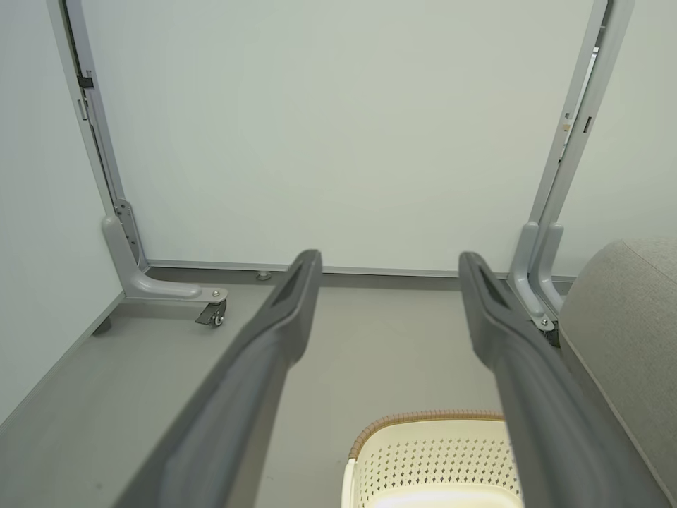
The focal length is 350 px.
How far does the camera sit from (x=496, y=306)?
0.08 m

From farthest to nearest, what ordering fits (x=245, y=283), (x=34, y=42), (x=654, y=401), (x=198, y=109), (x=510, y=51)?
(x=245, y=283) → (x=198, y=109) → (x=510, y=51) → (x=34, y=42) → (x=654, y=401)

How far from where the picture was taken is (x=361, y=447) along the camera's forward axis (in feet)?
1.40

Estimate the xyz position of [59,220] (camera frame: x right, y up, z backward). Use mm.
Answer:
(-457, 56, -604)

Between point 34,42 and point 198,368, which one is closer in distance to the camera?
point 34,42

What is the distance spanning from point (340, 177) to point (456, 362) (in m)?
0.48

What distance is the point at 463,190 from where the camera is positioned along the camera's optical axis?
776mm

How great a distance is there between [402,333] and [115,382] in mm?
584

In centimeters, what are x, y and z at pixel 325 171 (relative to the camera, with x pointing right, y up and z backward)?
(-2.7, 18.3, -76.4)

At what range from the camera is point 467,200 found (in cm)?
78.7

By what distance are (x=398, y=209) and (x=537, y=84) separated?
0.39m

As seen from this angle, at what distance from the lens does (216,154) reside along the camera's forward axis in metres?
0.76

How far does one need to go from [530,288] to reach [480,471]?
49.8cm

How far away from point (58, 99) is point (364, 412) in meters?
0.73

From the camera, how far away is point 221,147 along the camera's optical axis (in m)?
0.75

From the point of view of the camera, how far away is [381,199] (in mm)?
795

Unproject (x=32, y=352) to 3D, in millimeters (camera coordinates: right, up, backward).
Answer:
(-477, -153, -576)

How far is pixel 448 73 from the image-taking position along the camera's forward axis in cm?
65.0

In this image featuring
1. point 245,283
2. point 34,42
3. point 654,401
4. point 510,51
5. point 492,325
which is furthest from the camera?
point 245,283

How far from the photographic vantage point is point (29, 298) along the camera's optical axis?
0.56 metres

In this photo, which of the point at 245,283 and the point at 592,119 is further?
the point at 245,283

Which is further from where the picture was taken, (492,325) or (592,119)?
(592,119)

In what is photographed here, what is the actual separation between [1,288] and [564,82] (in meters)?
1.03
